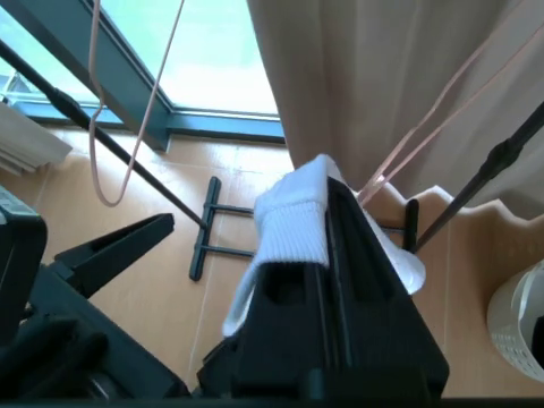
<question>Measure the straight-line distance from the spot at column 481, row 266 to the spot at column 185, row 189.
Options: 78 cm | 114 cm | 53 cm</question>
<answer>114 cm</answer>
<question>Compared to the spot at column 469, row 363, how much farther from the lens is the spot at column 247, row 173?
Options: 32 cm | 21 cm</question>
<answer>32 cm</answer>
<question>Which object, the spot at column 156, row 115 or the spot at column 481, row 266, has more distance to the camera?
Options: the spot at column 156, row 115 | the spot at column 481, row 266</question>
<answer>the spot at column 156, row 115</answer>
